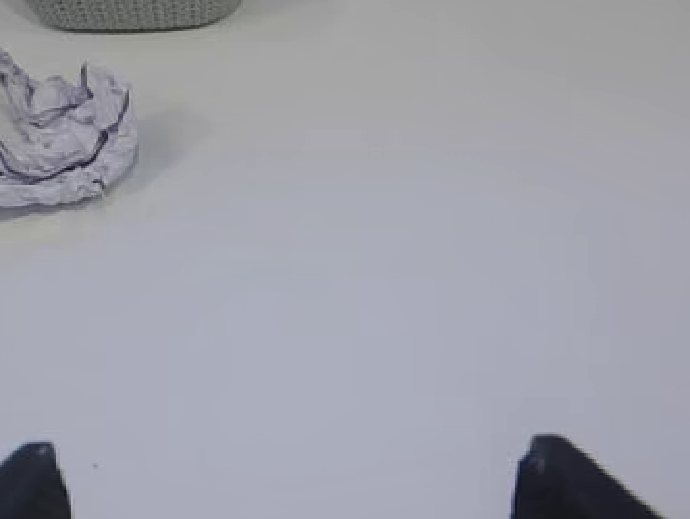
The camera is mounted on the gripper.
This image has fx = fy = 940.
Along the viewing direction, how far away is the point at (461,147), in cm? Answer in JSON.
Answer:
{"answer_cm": 48.0}
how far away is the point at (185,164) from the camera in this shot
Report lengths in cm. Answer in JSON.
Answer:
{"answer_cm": 46.9}
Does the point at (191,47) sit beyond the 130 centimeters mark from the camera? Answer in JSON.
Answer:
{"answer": false}
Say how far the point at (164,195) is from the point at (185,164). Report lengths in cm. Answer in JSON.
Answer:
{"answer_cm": 2.3}
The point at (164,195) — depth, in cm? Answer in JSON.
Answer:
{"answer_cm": 45.6}
